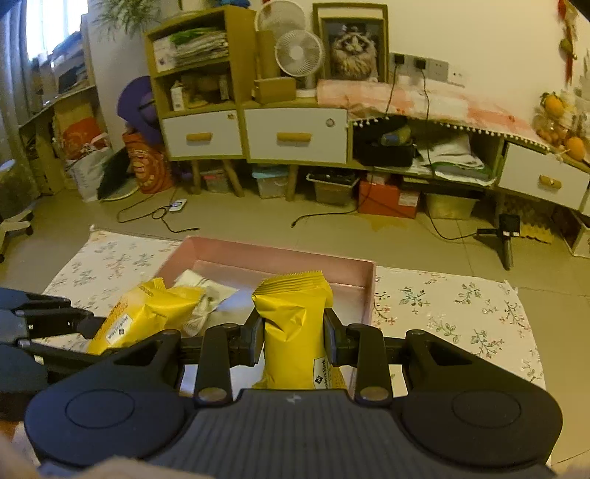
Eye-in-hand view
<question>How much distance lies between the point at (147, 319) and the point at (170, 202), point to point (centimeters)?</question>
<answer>Approx. 116.3 cm</answer>
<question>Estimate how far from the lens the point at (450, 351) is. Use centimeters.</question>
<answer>Approx. 7.2 cm</answer>
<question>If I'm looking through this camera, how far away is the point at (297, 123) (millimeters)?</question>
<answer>Approx. 863 mm</answer>
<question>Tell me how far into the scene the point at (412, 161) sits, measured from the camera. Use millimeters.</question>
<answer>Approx. 844 mm</answer>
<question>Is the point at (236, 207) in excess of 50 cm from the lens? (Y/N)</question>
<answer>Y</answer>
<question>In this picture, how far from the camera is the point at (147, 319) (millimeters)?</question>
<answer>Approx. 160 mm</answer>
